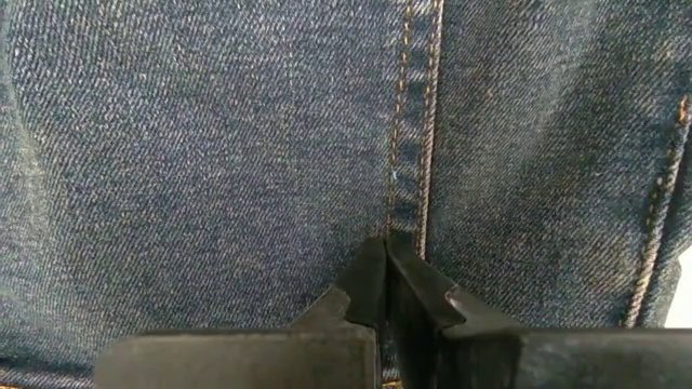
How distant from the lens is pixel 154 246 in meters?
0.113

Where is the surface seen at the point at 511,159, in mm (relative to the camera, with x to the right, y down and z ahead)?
(47, -11, 101)

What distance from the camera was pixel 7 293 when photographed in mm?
120

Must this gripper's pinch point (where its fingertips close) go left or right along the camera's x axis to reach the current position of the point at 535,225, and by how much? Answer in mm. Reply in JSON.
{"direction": "right", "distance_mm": 46}

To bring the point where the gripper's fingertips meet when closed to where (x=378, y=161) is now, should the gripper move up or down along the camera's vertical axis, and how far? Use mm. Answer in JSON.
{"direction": "up", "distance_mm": 30}

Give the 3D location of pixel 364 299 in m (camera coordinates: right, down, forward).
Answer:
(0.003, 0.020, 0.068)

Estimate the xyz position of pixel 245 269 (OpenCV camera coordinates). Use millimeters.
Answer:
(-33, 23, 113)

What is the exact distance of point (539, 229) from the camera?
10.4 cm

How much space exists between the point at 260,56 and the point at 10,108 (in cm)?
7.8

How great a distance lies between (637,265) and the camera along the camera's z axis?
103 millimetres

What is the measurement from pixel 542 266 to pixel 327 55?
3.52 inches

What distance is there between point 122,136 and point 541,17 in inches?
4.92

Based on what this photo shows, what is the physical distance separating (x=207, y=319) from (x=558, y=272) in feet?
0.373

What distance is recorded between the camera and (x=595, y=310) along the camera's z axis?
0.108 meters

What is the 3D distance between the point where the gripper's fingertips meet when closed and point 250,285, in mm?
43

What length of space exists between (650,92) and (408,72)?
0.217ft

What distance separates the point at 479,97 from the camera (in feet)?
0.323

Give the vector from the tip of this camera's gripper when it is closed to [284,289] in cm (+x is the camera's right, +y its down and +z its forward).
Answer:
(-3.1, 1.0, 0.3)

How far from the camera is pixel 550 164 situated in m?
0.101

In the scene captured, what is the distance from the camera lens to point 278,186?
0.106 m

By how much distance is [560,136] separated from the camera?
99 mm

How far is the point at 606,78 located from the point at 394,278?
0.265 feet
